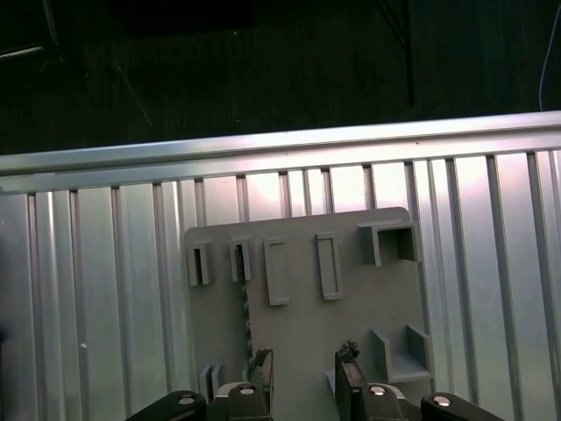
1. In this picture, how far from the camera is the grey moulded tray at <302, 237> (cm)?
Approximately 31.7 cm.
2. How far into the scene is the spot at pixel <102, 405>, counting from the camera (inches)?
Approximately 12.5 in.
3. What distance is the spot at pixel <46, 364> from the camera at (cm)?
Approximately 31.7 cm.
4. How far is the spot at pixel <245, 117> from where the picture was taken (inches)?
Approximately 44.0 in.
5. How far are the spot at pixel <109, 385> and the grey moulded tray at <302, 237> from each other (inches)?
Approximately 8.9 in.
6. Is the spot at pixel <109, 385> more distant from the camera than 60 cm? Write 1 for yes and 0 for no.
0
